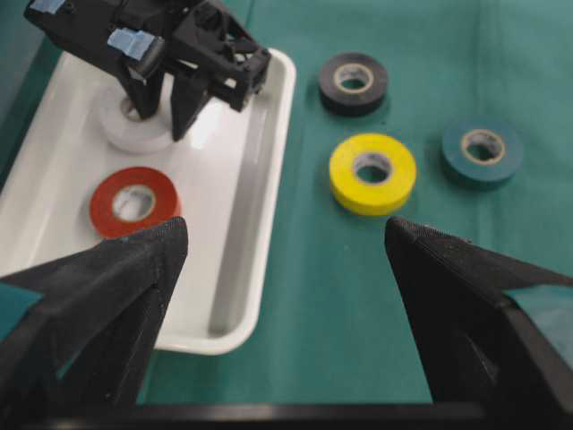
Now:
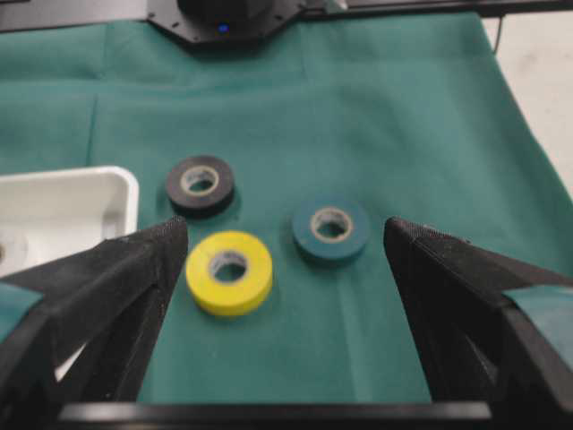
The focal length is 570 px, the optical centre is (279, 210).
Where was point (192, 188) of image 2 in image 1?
[343, 84]
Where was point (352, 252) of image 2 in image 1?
[499, 178]
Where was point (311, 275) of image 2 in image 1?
[451, 193]
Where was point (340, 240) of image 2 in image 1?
[489, 164]
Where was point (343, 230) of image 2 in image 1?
[493, 154]
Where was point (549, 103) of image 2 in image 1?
out of view
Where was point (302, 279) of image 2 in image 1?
[442, 194]
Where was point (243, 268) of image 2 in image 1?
[385, 172]
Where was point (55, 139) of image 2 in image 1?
hidden
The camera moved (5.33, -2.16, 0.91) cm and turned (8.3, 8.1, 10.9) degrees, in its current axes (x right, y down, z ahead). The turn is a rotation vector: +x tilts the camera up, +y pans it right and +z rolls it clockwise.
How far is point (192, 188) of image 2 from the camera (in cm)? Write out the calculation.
Match in image 1: (343, 84)
Lens distortion: small
Corrected for the turn = (343, 84) rotated by (-8.3, -8.1, -10.9) degrees = (245, 166)
Disparity in x = 245 - 192 = 53 px
Pixels from centre = 245 - 279 = -34 px
Depth = (focal length * move right - pixels from centre * move ahead) / disparity = (570 * 5.33 - (-34) * 0.91) / 53 = (3038.1 - (-30.94)) / 53 = 3069.04 / 53 = 57.9 cm
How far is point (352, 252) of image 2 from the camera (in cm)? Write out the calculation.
Match in image 1: (499, 178)
Lens distortion: small
Corrected for the turn = (499, 178) rotated by (-8.3, -8.1, -10.9) degrees = (409, 228)
Disparity in x = 409 - 352 = 57 px
Pixels from centre = 409 - 279 = 130 px
Depth = (focal length * move right - pixels from centre * move ahead) / disparity = (570 * 5.33 - 130 * 0.91) / 57 = (3038.1 - 118.3) / 57 = 2919.8 / 57 = 51.2 cm
